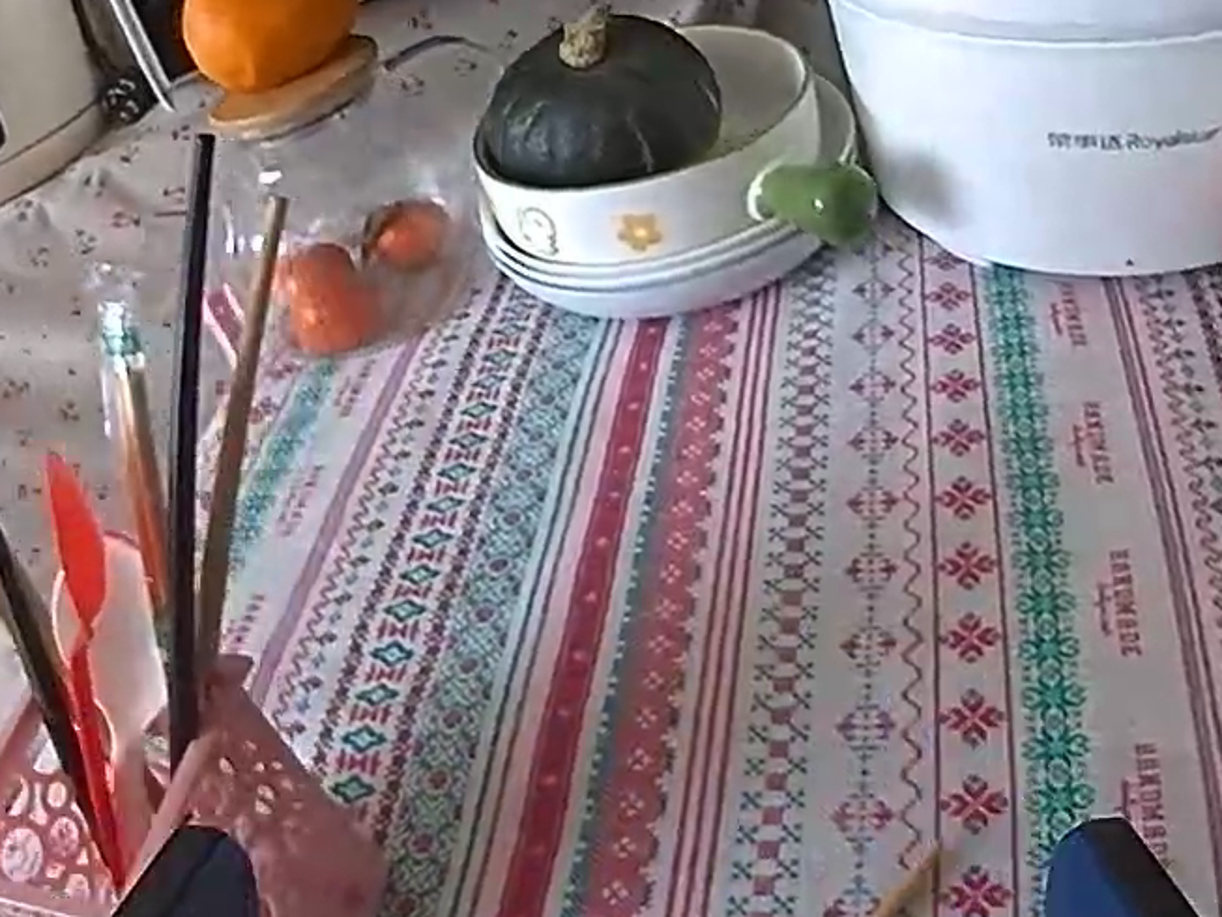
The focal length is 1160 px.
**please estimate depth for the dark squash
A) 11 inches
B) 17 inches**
B) 17 inches

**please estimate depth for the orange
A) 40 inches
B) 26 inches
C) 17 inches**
C) 17 inches

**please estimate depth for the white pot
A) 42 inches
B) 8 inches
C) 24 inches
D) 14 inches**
D) 14 inches

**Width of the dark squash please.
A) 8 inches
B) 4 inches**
B) 4 inches

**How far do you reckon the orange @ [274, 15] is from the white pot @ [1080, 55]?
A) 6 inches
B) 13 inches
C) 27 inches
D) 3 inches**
B) 13 inches

